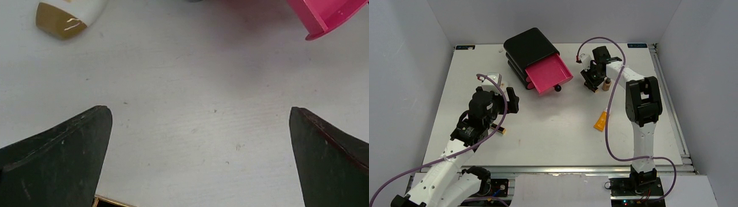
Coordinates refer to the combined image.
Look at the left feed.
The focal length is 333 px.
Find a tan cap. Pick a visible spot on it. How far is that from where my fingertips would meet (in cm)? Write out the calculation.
Where the fingertips would meet: pixel (198, 114), depth: about 14.9 cm
Tan cap: pixel (60, 22), depth: about 33.9 cm
Ahead = object depth - fingertip depth = 33.9 - 14.9 = 19.0 cm
Right of the fingertips: about -14.9 cm
Down from the fingertips: about -7.3 cm
Distance = sqrt(ahead^2 + right^2 + down^2) = sqrt(19.0^2 + (-14.9)^2 + (-7.3)^2) = 25.2 cm
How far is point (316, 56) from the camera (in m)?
0.398
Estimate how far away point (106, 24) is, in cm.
36.8
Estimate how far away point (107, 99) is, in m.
0.343
